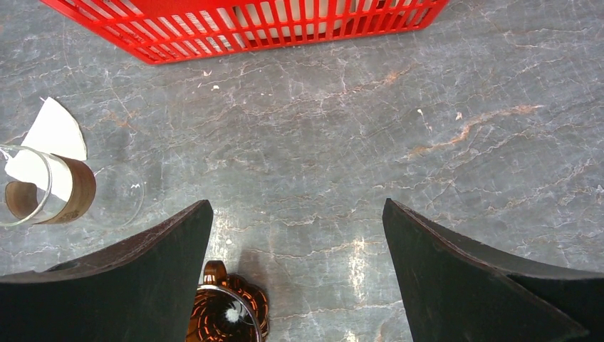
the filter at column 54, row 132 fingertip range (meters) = 0.437
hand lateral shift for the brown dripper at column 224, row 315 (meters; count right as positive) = -0.089
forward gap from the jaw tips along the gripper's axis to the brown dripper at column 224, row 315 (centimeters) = 1.8
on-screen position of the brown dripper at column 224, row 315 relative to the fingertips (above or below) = below
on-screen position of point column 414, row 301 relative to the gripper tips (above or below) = below
